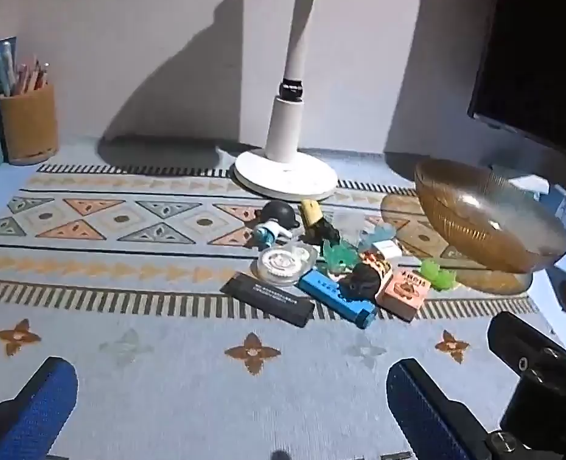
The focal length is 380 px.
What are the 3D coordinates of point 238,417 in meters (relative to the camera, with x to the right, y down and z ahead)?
(-0.028, 0.131, 0.237)

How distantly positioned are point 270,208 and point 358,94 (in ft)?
1.037

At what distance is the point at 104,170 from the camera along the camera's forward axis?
1.660ft

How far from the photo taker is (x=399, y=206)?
0.566m

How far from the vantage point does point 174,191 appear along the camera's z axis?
0.482 metres

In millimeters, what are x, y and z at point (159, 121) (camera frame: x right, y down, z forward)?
(-202, -186, 588)

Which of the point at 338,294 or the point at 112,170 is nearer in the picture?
the point at 338,294

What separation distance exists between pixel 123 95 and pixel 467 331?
1.958 ft

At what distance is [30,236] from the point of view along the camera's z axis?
0.352 metres

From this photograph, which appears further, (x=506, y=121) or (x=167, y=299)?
(x=506, y=121)

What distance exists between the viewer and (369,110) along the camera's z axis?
631mm

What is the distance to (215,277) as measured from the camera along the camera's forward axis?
357mm

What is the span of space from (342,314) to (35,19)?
0.629 meters

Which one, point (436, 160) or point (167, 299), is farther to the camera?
point (436, 160)

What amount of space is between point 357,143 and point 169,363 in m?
0.528

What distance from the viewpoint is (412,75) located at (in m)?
0.603

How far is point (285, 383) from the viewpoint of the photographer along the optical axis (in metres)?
0.271

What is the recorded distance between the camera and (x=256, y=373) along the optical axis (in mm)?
273

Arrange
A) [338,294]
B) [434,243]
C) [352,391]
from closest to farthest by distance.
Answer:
1. [352,391]
2. [338,294]
3. [434,243]

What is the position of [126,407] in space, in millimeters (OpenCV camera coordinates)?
(-106, 124, 223)

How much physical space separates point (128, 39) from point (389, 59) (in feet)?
1.412

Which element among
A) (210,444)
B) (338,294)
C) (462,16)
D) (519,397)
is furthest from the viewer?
(462,16)
